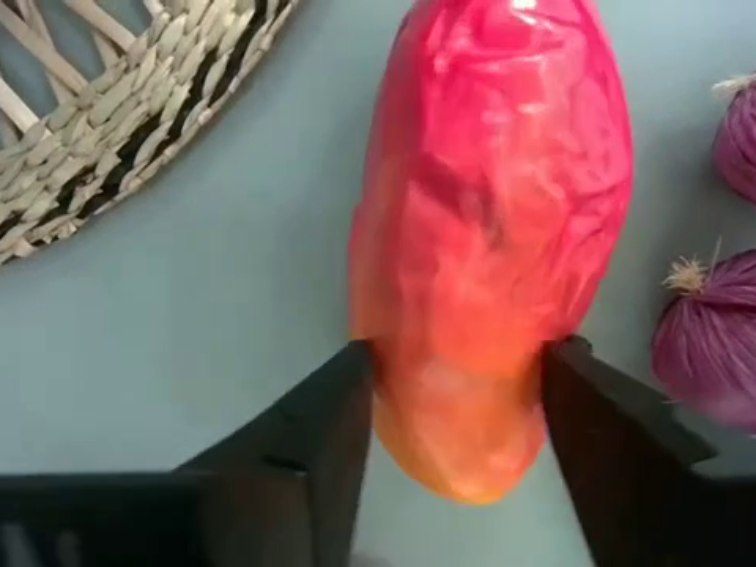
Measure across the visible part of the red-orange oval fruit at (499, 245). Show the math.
True size ≈ 5.3 cm
Edge pixels: (353, 217), (607, 267)
Apparent size = √((607 - 353)² + (267 - 217)²) = 259 px
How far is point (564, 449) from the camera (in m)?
0.09
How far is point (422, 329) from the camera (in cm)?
9.5
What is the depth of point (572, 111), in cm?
9.2
